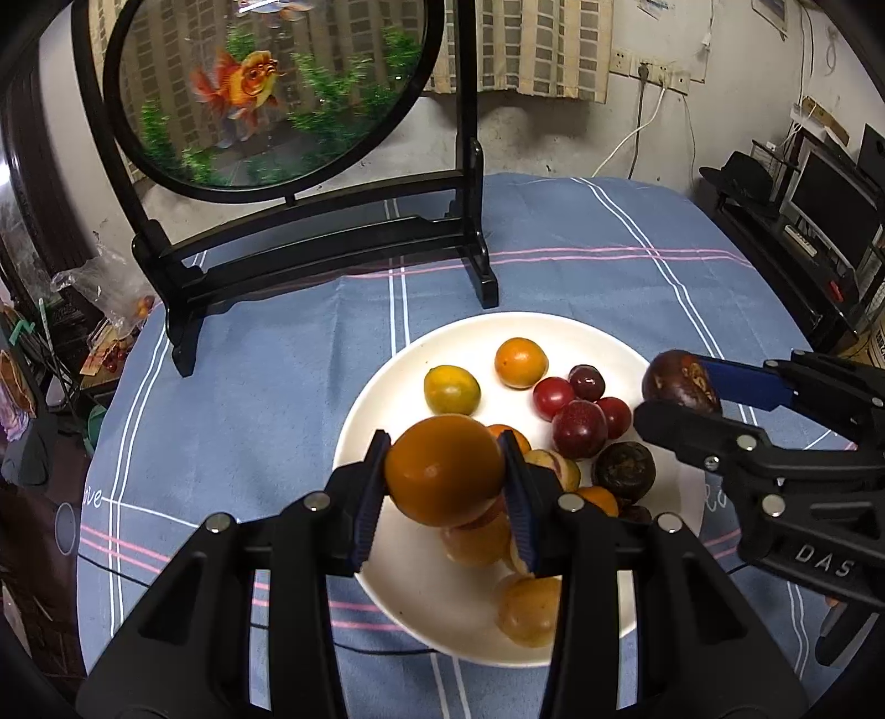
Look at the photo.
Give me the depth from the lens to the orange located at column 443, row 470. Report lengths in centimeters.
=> 9.0 centimeters
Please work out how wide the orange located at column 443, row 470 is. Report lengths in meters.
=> 0.036 meters
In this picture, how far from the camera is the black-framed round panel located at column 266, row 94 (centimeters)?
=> 18.8 centimeters
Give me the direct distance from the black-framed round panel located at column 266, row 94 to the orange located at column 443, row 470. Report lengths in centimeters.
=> 29.5 centimeters
